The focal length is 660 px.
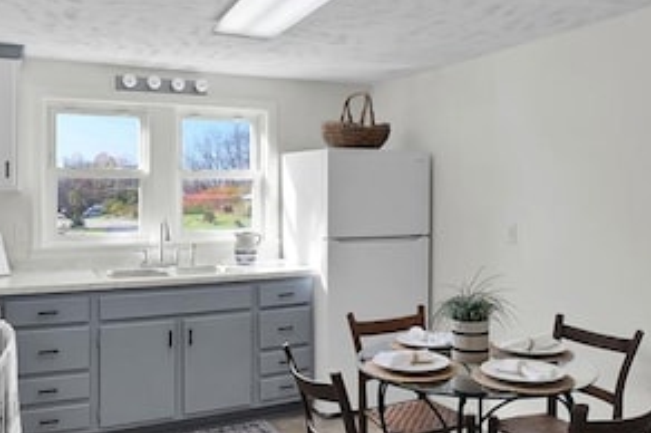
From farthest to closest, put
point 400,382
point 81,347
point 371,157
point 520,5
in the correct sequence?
1. point 371,157
2. point 81,347
3. point 520,5
4. point 400,382

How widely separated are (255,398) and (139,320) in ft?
2.91

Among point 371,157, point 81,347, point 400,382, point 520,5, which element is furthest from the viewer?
point 371,157

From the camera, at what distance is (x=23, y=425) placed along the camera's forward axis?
352cm

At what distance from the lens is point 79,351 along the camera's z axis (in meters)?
3.61

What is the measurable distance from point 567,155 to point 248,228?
7.63 feet

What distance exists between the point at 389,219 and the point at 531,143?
106 centimetres

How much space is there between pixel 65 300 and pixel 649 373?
297cm

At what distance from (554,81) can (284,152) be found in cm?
205

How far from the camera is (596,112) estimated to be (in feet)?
10.9

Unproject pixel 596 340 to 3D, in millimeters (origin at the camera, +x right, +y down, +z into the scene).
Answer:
(1165, 534, 2830)

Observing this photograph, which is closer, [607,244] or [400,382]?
[400,382]

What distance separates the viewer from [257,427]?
157 inches

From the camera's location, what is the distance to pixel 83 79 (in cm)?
425

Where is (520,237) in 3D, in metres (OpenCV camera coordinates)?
(1.12, 0.12, 3.79)

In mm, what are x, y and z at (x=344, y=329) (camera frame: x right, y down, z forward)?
(120, 719, 4178)

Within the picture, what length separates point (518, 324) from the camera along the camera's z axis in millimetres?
3769

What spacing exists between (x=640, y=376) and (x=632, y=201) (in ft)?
2.65

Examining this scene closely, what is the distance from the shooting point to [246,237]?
456 cm

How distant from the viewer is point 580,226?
3.39 meters

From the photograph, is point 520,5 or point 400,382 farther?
point 520,5

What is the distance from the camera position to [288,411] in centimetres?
424
